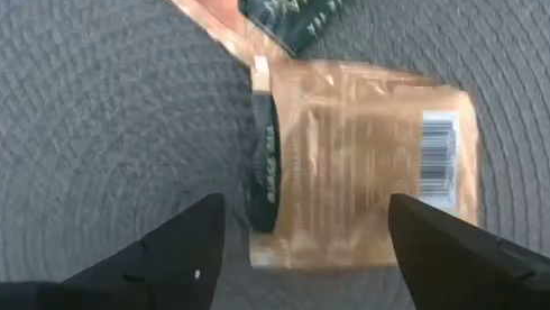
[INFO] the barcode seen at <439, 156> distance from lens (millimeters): 112
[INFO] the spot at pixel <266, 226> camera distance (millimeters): 113
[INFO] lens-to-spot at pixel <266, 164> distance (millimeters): 114
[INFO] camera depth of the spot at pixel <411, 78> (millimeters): 120
